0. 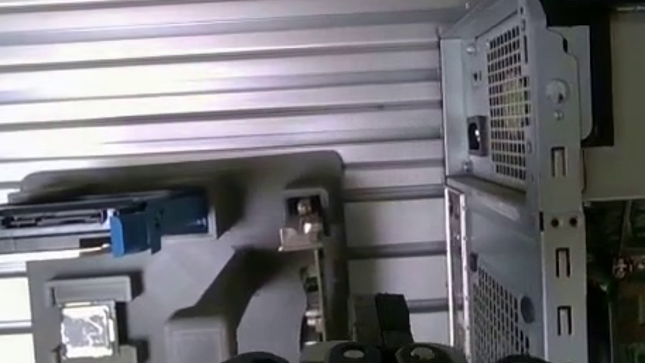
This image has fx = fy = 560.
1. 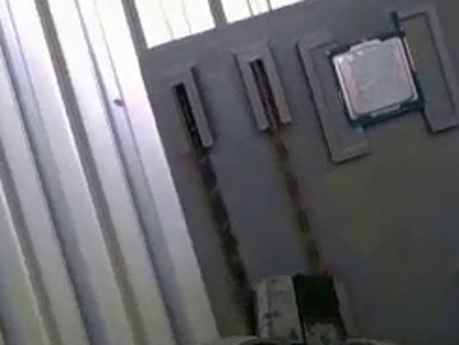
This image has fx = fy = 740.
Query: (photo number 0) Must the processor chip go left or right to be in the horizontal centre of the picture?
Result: Right.
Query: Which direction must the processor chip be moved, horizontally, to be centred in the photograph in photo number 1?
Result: Left.
